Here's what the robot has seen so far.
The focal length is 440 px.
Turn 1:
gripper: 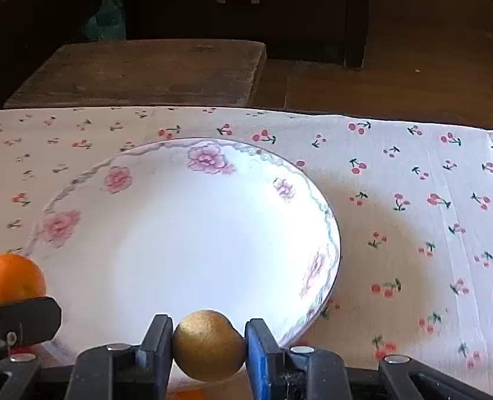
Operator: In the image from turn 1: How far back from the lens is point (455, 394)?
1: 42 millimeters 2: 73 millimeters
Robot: 2
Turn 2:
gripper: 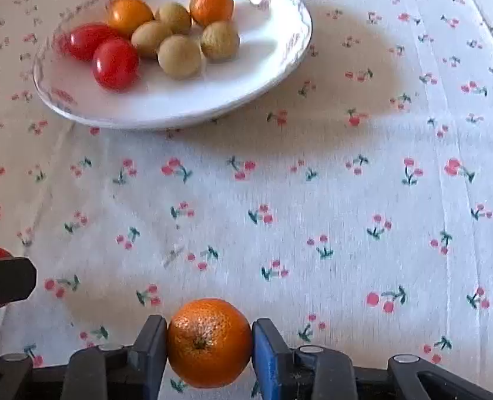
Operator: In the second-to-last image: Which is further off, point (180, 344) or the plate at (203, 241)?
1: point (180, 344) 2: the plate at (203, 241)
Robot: 2
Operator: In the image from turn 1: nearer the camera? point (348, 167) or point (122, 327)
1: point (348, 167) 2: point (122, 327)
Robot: 2
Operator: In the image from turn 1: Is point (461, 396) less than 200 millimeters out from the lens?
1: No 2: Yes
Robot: 2
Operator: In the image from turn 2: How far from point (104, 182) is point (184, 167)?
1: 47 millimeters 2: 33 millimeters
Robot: 1
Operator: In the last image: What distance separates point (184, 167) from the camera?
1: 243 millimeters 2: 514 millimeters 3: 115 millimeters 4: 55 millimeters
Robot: 1
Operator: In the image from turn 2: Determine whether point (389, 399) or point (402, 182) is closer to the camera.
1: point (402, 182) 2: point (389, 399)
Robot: 2
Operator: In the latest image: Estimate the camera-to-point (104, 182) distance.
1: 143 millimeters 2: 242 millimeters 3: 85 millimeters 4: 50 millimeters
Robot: 2
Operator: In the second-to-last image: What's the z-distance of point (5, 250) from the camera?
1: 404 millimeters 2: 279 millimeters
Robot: 2
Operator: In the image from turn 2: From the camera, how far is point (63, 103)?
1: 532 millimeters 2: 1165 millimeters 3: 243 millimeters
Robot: 3
